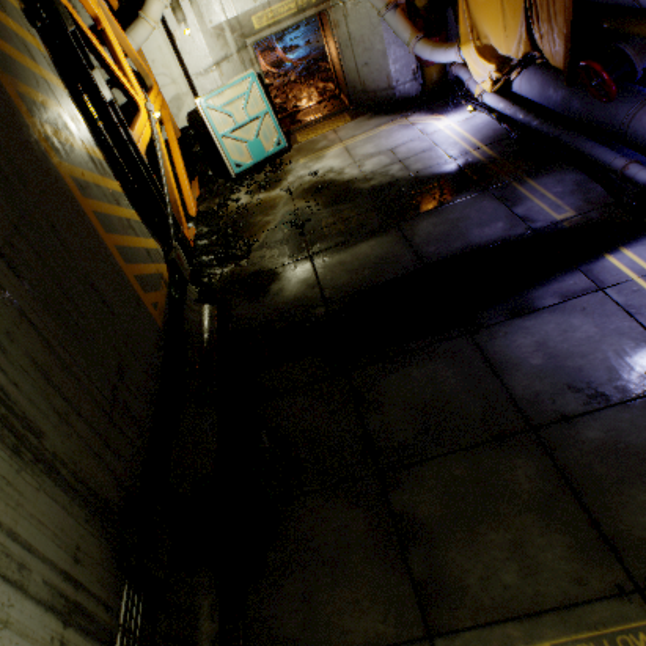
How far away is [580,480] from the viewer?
4607 millimetres

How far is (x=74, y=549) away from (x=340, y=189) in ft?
27.4

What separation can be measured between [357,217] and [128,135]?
4.21m

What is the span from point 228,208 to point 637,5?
763 centimetres

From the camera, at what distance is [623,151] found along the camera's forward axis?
8.22 meters

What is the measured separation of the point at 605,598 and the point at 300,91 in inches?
607

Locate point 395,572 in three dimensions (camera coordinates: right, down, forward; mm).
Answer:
(579, 2114, 4381)

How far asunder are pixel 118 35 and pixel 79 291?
26.3 ft

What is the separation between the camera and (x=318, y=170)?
11.2 meters

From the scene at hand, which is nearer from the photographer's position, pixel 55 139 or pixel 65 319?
pixel 65 319

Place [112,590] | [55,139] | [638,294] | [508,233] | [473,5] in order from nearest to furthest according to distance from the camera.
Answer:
[112,590] < [55,139] < [638,294] < [508,233] < [473,5]

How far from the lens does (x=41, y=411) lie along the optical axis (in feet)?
11.6

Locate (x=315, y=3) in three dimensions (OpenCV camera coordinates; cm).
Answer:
(-26, -743, 1180)

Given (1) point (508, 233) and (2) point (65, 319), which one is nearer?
(2) point (65, 319)

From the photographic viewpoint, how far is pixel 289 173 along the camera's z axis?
11.7 m

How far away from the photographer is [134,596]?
3.88 metres

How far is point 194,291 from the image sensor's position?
27.9ft

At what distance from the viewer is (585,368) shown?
17.9ft

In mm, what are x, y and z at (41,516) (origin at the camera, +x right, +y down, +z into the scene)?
(-1912, 1311, 3175)

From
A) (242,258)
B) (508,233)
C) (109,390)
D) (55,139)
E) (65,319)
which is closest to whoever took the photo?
(65,319)

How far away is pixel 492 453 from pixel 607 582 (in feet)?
4.26

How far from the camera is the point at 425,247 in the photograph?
25.8 feet

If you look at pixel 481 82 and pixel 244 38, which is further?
pixel 244 38
